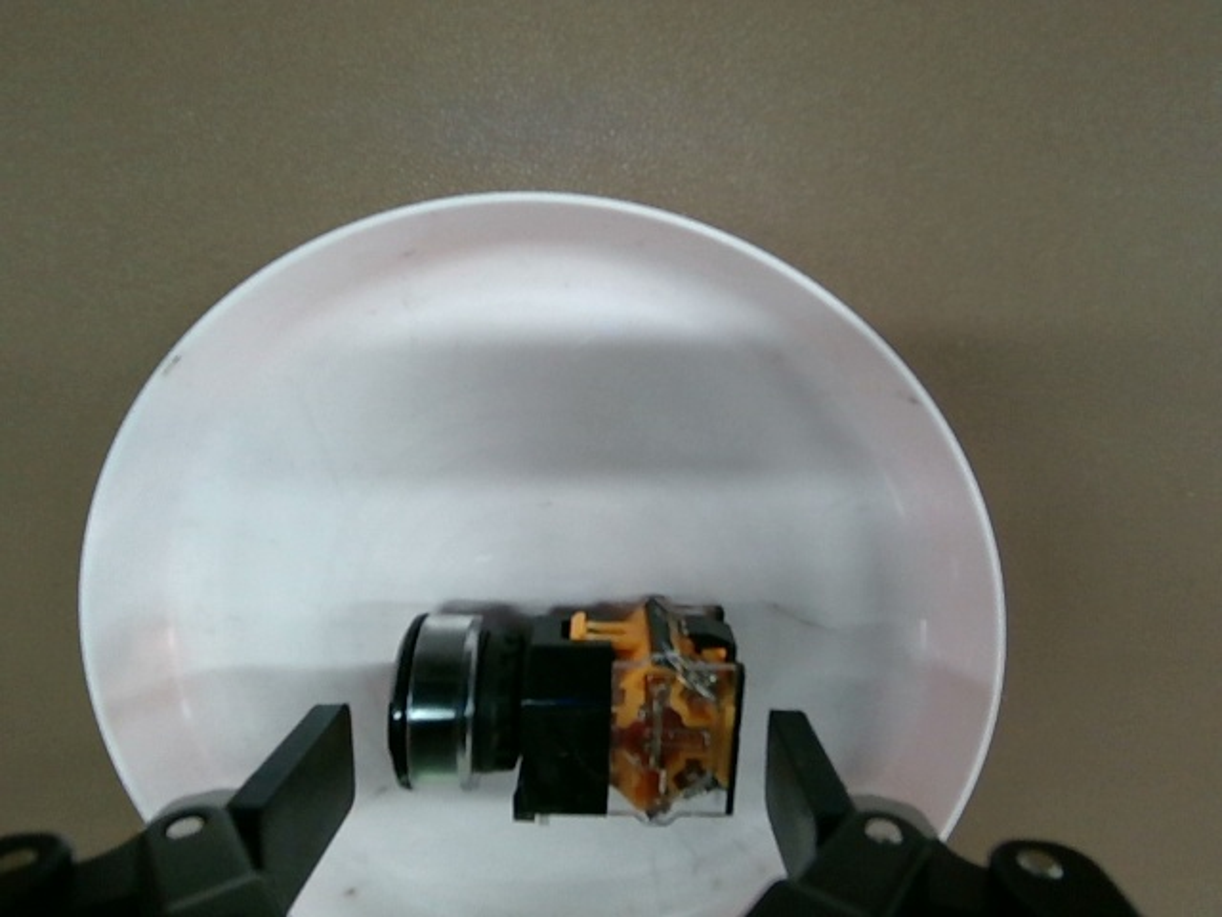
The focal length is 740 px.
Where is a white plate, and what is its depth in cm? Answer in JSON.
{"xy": [489, 396], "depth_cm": 15.4}
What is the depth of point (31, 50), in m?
0.14
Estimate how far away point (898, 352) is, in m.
0.15
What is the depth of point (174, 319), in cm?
15.4
